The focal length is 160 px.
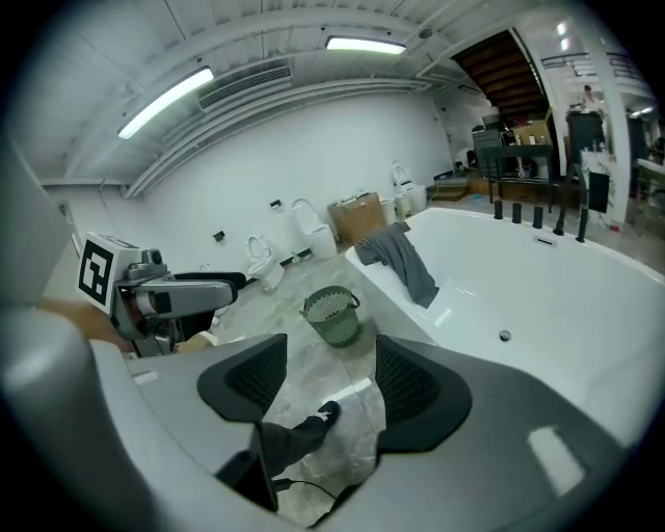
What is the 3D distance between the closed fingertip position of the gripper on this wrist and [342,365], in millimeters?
961

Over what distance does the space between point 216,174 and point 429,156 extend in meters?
4.430

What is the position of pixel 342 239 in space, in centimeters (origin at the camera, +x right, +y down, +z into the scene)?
(15.3, -35.0, 277.5)

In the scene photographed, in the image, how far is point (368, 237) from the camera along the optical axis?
35.16 inches

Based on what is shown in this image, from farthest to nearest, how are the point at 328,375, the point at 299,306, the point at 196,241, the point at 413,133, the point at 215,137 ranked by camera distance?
the point at 413,133 > the point at 196,241 > the point at 215,137 > the point at 299,306 > the point at 328,375

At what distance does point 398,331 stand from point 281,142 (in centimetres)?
294.6

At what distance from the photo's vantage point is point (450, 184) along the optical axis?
105.56 inches

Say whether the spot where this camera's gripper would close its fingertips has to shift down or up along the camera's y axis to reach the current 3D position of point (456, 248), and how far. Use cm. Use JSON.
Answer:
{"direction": "up", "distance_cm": 11.4}

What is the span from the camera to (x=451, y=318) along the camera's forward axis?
0.717 m

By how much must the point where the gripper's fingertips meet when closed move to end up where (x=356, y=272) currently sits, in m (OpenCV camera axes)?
(0.116, 0.012, 0.624)

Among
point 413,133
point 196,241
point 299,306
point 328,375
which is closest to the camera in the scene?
point 328,375

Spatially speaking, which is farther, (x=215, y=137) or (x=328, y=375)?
(x=215, y=137)

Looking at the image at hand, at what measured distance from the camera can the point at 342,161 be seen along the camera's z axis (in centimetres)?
254.0

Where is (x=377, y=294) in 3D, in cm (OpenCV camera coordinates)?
(16.4, 13.3, 56.6)

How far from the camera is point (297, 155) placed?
7.564 ft

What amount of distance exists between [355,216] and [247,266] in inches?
80.70

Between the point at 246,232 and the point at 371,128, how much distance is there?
3.028 metres

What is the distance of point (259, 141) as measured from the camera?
205.5cm

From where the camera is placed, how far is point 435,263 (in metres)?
0.915

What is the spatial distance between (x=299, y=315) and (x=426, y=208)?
281.9cm

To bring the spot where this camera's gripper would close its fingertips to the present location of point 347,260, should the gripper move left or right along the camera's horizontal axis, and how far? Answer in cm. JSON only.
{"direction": "right", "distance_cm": 7.9}

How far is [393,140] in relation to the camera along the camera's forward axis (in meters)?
2.659

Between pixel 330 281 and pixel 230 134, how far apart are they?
2757mm

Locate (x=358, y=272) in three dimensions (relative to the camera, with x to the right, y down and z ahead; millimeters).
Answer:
(113, 61, 691)

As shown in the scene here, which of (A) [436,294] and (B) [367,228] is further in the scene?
(B) [367,228]

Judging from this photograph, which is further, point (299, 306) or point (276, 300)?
point (276, 300)

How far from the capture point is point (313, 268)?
2.256 m
